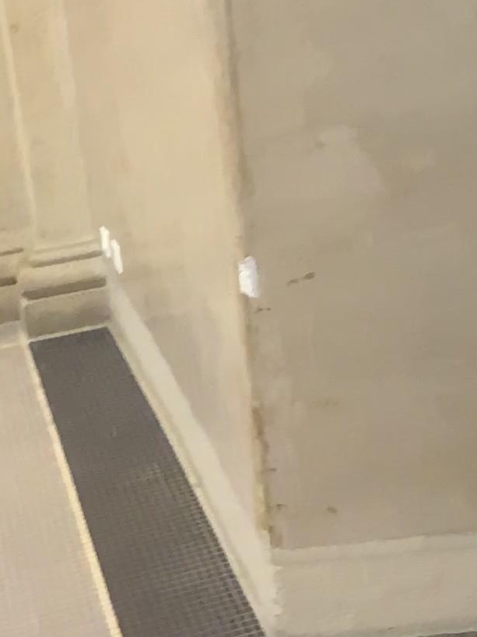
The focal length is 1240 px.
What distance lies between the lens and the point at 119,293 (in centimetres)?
354

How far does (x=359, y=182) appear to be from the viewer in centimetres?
207

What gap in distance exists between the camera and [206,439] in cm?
264

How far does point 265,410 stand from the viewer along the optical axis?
2231 millimetres

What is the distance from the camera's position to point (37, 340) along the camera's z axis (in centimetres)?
387

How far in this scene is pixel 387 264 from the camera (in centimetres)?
212

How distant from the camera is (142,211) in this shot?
2886 mm

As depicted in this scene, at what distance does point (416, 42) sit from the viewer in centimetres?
198
